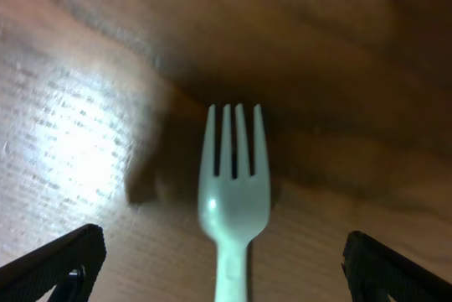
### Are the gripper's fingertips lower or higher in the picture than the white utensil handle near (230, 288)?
Higher

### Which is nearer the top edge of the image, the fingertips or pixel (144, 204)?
Pixel (144, 204)

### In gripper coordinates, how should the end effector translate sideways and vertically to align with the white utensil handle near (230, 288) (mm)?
right: 4 and down: 37

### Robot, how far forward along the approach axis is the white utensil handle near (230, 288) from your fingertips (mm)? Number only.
14

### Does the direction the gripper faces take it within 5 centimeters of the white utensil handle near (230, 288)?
Yep

